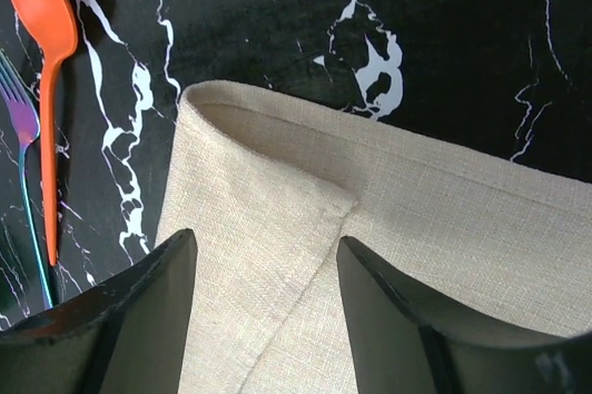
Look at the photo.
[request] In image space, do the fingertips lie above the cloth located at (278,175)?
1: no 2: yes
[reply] 1: no
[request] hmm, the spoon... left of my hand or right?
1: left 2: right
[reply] 1: left
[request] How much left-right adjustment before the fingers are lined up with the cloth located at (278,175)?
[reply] right 0.6 cm
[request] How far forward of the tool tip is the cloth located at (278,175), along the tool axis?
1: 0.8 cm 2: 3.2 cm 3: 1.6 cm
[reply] 2: 3.2 cm
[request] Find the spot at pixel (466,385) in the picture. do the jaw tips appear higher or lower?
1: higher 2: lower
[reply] 1: higher
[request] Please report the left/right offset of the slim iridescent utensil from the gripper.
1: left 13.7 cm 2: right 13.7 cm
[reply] 1: left 13.7 cm
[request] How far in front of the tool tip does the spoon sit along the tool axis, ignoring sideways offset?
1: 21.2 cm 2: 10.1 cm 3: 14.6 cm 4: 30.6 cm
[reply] 2: 10.1 cm
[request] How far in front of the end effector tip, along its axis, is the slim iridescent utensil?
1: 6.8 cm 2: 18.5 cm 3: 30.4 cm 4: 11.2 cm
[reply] 4: 11.2 cm
